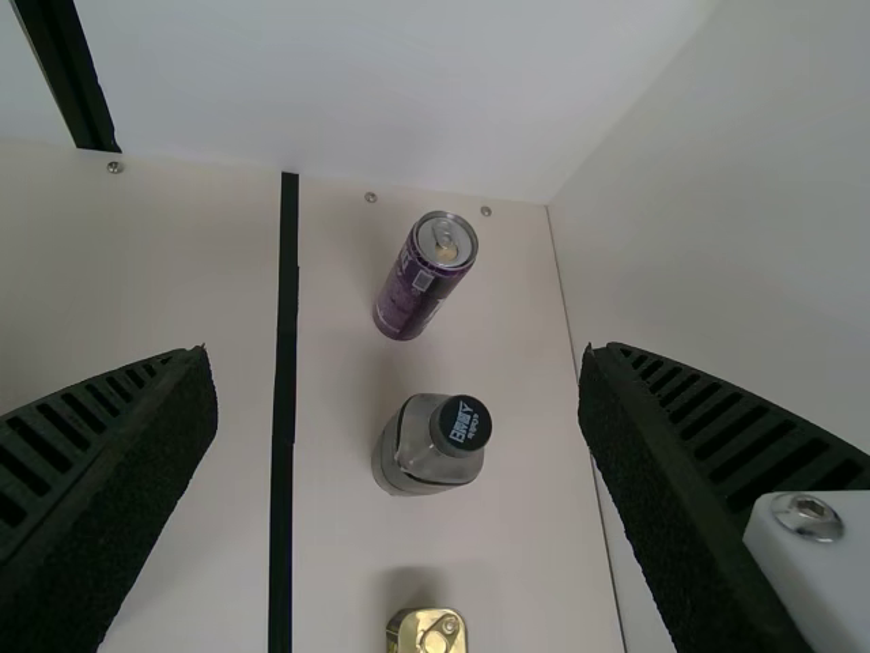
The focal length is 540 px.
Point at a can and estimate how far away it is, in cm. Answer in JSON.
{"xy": [439, 250], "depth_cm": 42.0}
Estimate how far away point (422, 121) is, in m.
0.533
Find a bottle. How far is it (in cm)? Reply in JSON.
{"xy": [430, 445], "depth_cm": 36.7}
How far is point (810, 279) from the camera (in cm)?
35.6
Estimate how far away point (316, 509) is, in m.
0.459
